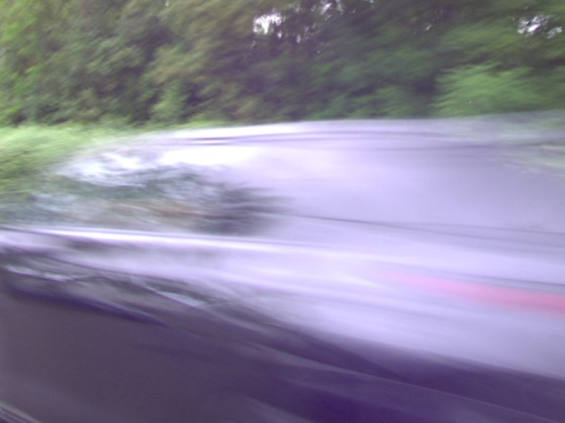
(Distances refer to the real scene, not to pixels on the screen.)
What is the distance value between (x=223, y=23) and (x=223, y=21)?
0.05 m

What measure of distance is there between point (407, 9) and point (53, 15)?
14799 millimetres

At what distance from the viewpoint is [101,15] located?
20.1m

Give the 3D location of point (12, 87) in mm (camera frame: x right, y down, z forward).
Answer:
(-10410, -4665, 24495)

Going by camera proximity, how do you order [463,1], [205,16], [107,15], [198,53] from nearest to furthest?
[463,1] < [205,16] < [198,53] < [107,15]

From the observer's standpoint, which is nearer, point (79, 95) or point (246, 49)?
point (246, 49)

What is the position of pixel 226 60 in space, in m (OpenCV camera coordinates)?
(-1.47, -3.92, 16.83)

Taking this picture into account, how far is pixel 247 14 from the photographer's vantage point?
49.7 feet

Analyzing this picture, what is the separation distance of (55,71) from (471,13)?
56.1 ft

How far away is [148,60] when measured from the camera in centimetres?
2069

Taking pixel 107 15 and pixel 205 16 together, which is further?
pixel 107 15

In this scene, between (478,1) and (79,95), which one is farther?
(79,95)

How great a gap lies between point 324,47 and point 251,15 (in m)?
3.07

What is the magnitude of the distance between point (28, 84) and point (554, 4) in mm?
18179

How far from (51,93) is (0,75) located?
5.97 feet

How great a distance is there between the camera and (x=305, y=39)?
20.7 m

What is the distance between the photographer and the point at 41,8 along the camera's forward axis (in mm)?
24329

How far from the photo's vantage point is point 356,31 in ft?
57.7

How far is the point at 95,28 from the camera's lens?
2120cm

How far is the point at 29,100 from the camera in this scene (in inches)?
826

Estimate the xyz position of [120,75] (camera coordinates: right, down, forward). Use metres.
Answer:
(-5.13, -4.18, 20.11)

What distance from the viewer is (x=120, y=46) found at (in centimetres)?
1986

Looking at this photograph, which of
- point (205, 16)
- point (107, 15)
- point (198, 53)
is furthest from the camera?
point (107, 15)
